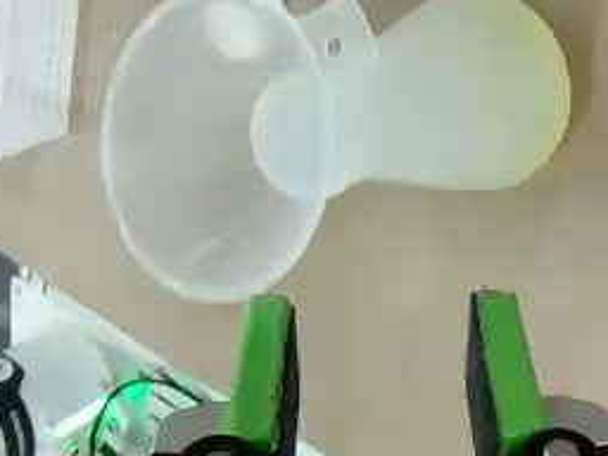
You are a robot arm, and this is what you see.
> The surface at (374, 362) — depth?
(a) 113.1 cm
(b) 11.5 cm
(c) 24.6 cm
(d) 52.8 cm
d
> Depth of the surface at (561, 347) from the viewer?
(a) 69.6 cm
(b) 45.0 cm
b
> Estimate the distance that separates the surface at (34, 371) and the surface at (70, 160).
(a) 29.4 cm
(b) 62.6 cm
a
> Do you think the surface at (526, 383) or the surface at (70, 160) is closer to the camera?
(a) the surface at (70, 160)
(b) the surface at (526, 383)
b
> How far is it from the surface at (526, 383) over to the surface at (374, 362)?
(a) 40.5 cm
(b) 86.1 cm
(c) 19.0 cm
a
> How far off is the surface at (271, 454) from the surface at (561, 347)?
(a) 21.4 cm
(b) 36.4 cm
b
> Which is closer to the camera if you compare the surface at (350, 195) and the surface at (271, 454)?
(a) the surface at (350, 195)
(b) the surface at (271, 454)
b
